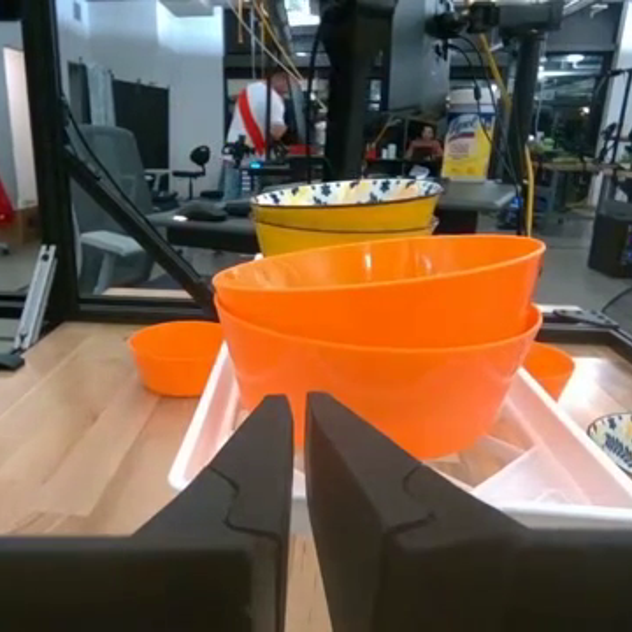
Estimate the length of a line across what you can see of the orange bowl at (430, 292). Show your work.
Physical size ≈ 9.9 cm
Edge pixels: (216, 291), (532, 291)
Size in pixels = 532 - 216 = 316 px
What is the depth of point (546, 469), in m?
0.193
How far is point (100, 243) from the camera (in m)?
1.696
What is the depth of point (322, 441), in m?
0.086
